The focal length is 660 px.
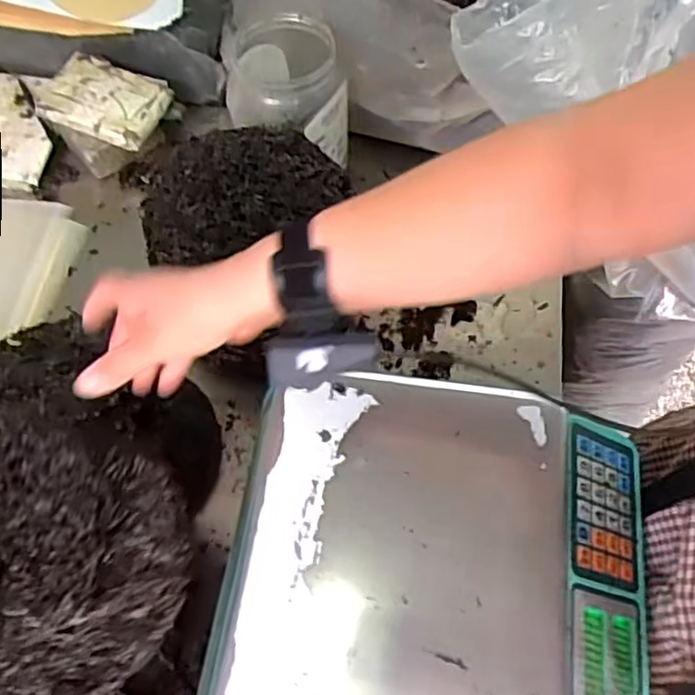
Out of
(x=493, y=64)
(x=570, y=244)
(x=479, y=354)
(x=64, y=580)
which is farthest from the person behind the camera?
(x=479, y=354)

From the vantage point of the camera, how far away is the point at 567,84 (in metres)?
0.591

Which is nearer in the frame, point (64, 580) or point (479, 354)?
point (64, 580)

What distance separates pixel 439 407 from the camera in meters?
0.522

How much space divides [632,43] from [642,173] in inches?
16.51

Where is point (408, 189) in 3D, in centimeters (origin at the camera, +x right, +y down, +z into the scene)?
(3.5, -9.1, 37.6)

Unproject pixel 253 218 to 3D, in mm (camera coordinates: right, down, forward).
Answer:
(-90, -123, 623)

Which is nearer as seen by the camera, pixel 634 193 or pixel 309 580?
pixel 634 193

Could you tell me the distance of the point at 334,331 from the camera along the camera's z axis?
0.412 m

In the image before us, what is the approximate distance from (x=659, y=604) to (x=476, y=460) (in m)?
0.192

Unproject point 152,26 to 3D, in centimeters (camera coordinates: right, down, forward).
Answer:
(-24.4, -40.3, 82.3)

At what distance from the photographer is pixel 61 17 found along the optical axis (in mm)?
809

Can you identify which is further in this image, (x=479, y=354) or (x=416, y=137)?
(x=416, y=137)

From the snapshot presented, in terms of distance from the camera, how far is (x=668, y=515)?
0.535 meters

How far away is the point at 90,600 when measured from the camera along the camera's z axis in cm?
44.1

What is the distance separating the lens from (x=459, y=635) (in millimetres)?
446

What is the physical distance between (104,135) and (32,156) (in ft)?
0.393

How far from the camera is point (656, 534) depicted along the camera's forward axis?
55.1 centimetres

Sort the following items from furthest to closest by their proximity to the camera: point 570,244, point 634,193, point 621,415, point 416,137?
point 621,415 > point 416,137 > point 570,244 > point 634,193

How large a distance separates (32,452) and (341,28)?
1.721 feet

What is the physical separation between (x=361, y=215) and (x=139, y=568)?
28.3 cm

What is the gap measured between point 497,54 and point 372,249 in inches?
11.63

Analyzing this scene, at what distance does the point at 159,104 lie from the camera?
2.768 feet
